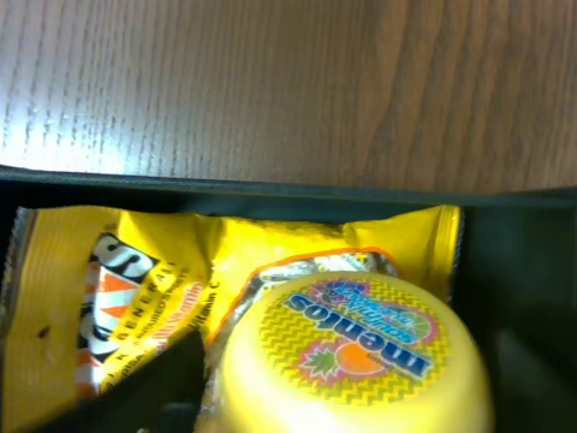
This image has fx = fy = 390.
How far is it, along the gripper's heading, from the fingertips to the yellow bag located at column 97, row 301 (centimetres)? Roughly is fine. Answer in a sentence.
The remaining forward travel before the fingers are even with the yellow bag located at column 97, row 301 is 4 centimetres.
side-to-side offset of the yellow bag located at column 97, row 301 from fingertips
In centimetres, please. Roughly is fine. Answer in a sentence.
With respect to the gripper tips, the lateral displacement of the yellow bag located at column 97, row 301 is 9 centimetres to the left.
